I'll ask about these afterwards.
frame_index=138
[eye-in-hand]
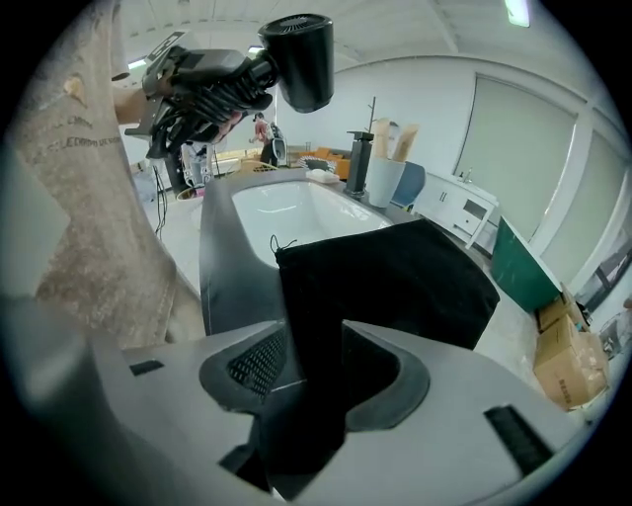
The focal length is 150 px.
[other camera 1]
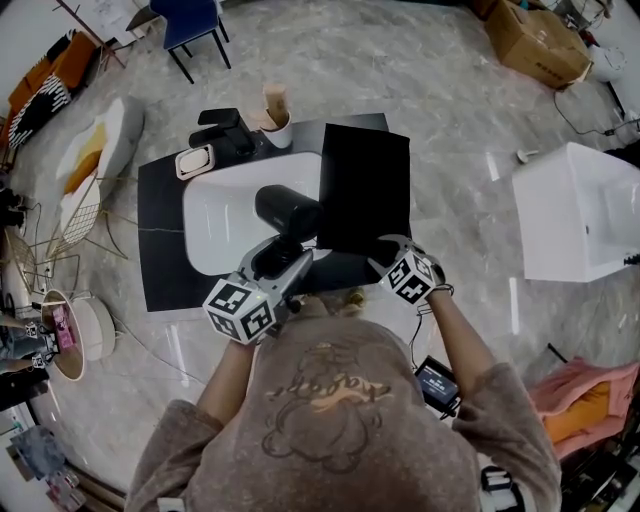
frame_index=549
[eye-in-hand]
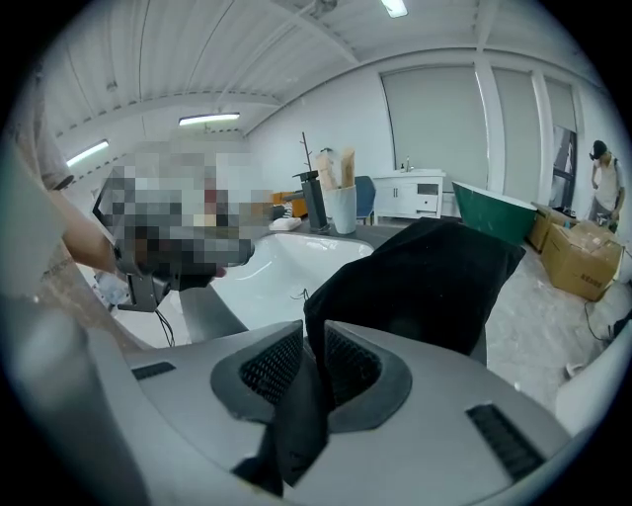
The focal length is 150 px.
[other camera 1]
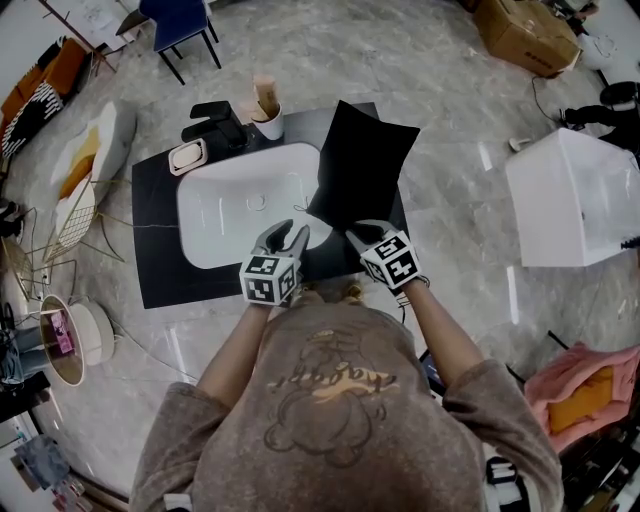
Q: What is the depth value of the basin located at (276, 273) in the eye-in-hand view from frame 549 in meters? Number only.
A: 0.49
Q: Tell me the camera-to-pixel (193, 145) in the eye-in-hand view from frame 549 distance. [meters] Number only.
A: 2.85
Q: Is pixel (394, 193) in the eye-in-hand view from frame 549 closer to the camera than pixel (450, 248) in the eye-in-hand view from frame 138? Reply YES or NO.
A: NO.
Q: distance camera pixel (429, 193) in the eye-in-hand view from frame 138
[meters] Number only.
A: 1.70
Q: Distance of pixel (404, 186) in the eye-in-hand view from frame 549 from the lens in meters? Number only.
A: 1.82
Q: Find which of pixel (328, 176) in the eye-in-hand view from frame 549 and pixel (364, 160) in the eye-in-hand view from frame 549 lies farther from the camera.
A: pixel (364, 160) in the eye-in-hand view from frame 549
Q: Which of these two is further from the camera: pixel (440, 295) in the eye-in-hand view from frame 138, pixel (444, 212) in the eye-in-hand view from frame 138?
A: pixel (444, 212) in the eye-in-hand view from frame 138
